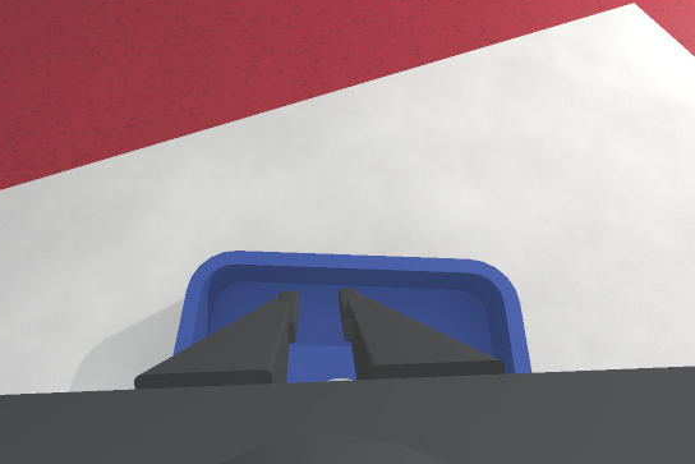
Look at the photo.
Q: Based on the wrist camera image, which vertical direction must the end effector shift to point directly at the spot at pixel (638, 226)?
Up.
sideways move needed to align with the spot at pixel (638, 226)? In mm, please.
Right 152 mm.
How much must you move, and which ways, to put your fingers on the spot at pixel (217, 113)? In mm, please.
Left 55 mm, then up 74 mm, then forward 96 mm.
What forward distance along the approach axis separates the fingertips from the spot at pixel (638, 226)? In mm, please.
About 42 mm.
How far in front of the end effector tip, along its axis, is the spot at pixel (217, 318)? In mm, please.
About 20 mm.
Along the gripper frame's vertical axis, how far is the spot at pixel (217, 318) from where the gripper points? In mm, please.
Down 16 mm.
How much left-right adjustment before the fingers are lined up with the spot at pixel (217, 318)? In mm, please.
Left 43 mm.
